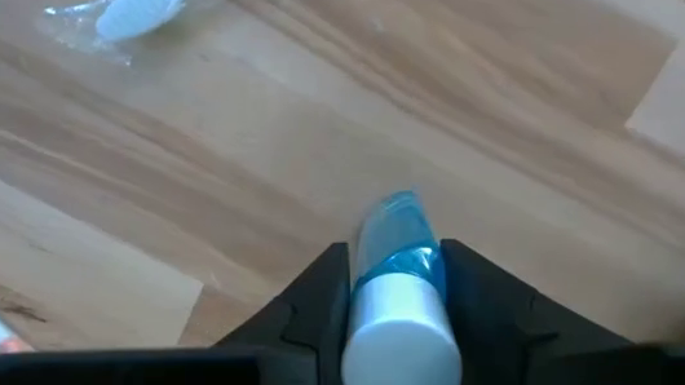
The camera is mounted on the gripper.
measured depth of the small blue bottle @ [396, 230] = 115 millimeters.
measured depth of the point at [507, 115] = 151 millimeters.
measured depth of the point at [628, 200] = 154 millimeters.
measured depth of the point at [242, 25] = 152 millimeters.
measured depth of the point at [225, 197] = 167 millimeters.
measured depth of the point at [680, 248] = 156 millimeters.
